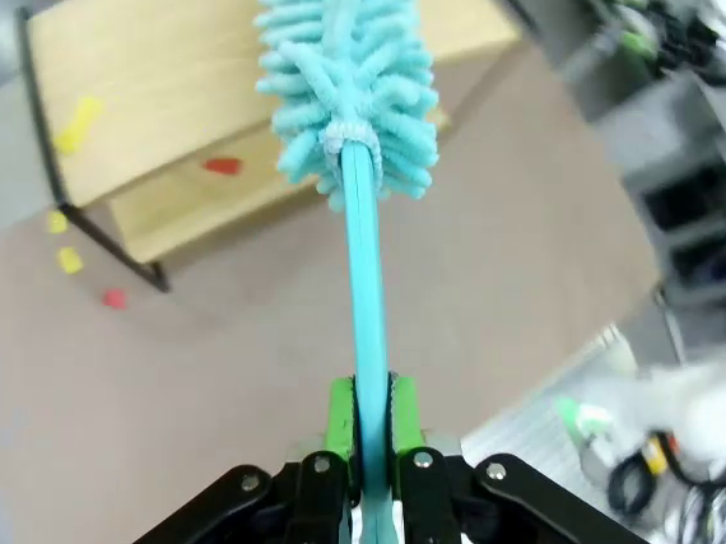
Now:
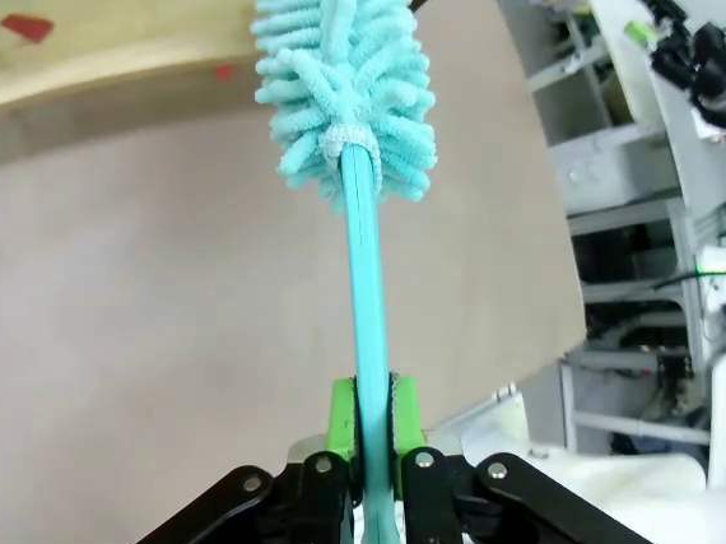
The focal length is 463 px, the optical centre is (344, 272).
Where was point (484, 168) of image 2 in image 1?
[547, 169]
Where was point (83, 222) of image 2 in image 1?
[277, 285]
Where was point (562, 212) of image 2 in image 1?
[617, 184]
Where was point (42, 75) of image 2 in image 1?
[249, 197]
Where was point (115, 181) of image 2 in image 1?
[292, 252]
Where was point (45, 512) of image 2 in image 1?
hidden
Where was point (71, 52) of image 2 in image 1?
[263, 177]
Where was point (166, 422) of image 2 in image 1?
hidden
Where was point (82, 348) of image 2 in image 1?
[298, 373]
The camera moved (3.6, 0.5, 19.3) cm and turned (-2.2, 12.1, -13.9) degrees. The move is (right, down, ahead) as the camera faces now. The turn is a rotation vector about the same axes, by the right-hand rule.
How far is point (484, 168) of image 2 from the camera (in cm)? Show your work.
In image 1: (547, 169)
Lens distortion: too large to triangulate
Depth by eye ≈ 61.9 cm
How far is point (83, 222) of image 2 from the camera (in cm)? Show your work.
In image 1: (277, 285)
Lens distortion: too large to triangulate
Depth by eye ≈ 40.2 cm
